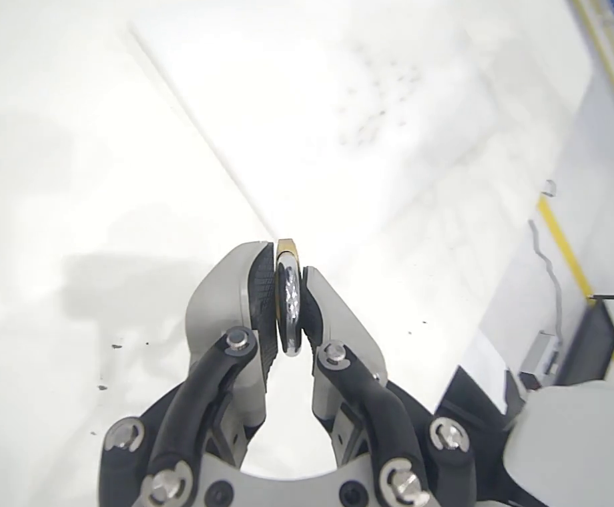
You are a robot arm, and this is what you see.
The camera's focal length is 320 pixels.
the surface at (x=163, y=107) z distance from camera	7.4 inches.
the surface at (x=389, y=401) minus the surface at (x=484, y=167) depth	-10.9 inches.
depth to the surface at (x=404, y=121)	11.3 inches.
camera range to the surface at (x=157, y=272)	7.2 inches.
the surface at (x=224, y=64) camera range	8.2 inches.
